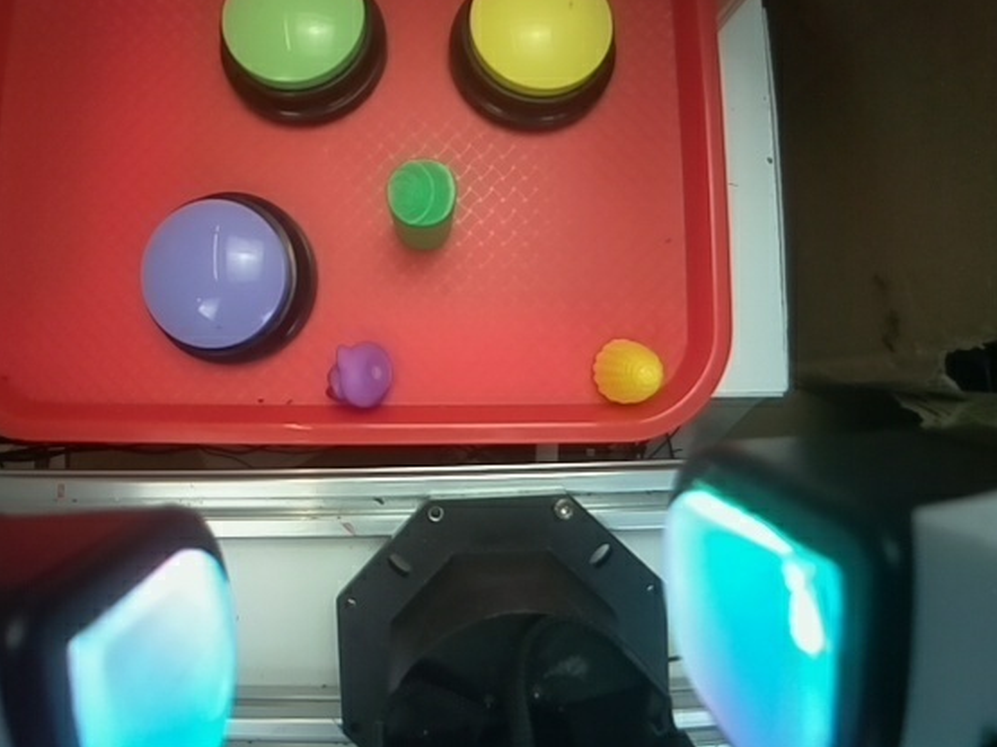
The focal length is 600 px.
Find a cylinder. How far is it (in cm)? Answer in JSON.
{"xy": [423, 203], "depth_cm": 24.5}
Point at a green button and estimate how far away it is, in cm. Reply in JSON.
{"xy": [297, 26], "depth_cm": 27.9}
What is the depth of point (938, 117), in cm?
26.4
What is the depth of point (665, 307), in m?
0.305
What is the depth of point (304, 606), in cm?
28.1
